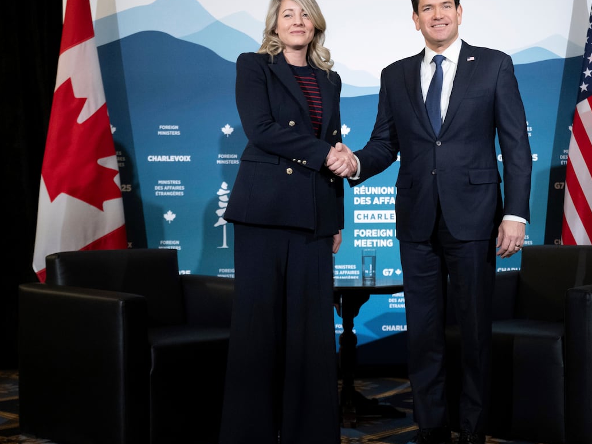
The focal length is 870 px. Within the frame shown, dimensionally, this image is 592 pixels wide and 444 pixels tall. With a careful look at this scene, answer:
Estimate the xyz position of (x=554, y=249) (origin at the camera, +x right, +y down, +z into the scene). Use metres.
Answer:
(1.17, 0.13, 3.89)

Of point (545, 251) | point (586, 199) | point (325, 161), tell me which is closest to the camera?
point (325, 161)

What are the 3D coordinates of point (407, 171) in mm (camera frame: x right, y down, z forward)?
(401, -182, 3124)

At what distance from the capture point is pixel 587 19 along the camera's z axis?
4.91m

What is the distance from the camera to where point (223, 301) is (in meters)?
3.75

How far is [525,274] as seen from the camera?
3.91 meters

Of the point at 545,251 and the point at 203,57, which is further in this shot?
the point at 203,57

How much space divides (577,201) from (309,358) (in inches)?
89.2

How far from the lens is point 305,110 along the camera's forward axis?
10.0ft

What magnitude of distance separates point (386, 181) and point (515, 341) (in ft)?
5.79

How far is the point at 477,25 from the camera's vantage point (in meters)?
4.89

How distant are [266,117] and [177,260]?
128 cm

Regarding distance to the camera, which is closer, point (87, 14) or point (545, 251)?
point (545, 251)

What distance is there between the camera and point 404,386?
4.63 metres

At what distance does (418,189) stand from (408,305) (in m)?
0.43

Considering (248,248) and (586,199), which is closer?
(248,248)

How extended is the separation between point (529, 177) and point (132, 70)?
2.73m

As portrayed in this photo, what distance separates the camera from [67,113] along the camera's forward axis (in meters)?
4.69

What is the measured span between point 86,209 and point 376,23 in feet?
6.27

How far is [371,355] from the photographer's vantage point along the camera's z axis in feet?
16.4

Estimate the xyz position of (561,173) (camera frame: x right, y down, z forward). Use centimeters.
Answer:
(152, -28, 491)

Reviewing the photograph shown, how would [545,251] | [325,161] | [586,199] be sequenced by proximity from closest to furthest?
[325,161] → [545,251] → [586,199]

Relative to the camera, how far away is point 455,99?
9.92 feet
